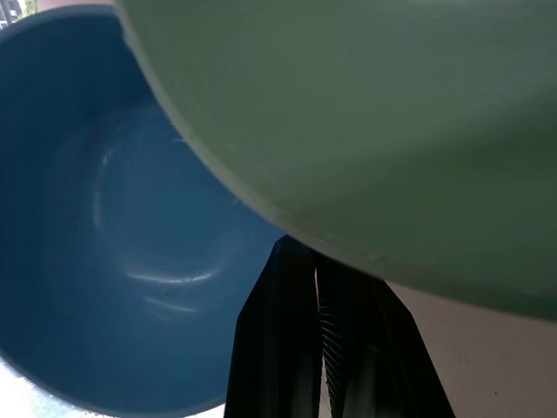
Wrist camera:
the surface at (126, 277) depth estimate: 128 millimetres.
3D dist the surface at (343, 266) to the surface at (309, 265): 7 millimetres.
point-to-point distance the surface at (126, 277)–the surface at (62, 387): 43 millimetres.
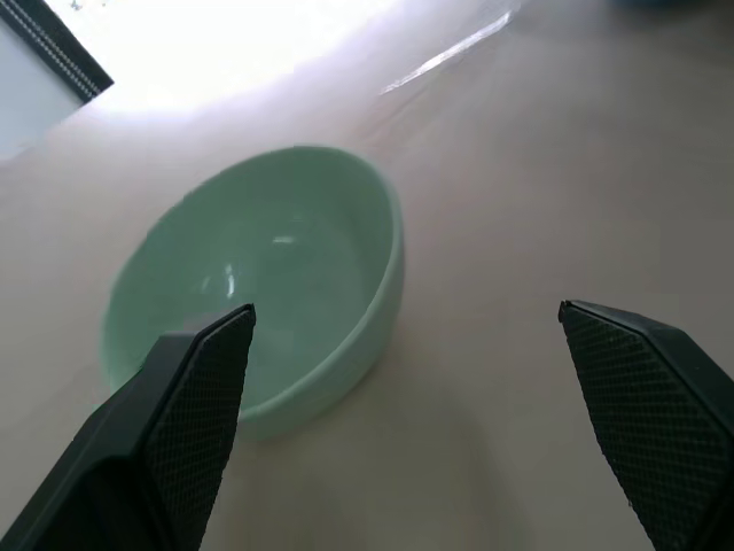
the surface at (295, 115) depth estimate: 350 millimetres.
3D dist the surface at (381, 133) to the surface at (295, 115): 92 millimetres.
point-to-point distance the surface at (200, 249)–the surface at (357, 175): 86 millimetres.
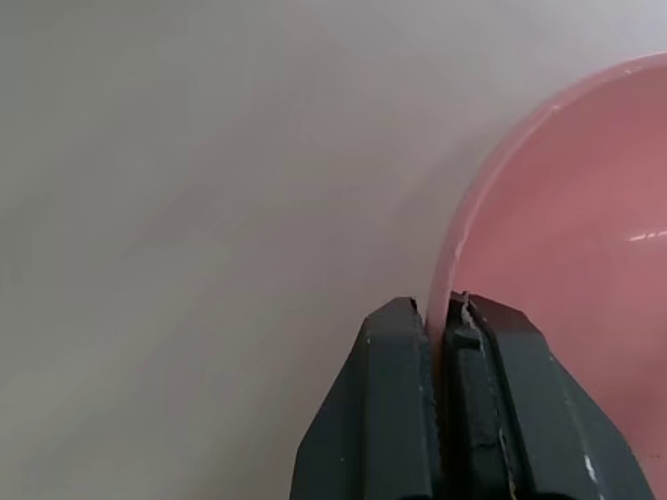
the surface at (393, 12) depth estimate: 181 millimetres.
3D dist the surface at (55, 397) to the surface at (78, 288): 23 millimetres.
point-to-point distance the surface at (663, 218)–the surface at (540, 432): 90 millimetres.
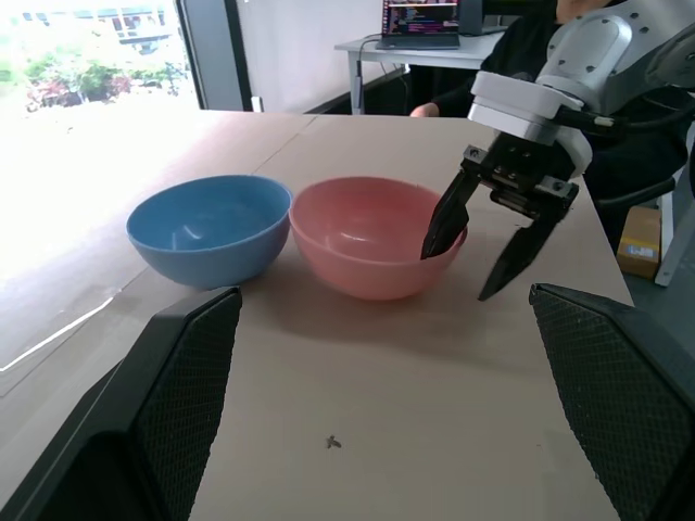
the surface at (48, 360) depth estimate: 289 millimetres.
3D dist the surface at (485, 64) to the surface at (297, 135): 661 millimetres.
point-to-point distance the surface at (15, 232)–the surface at (653, 186): 1115 millimetres.
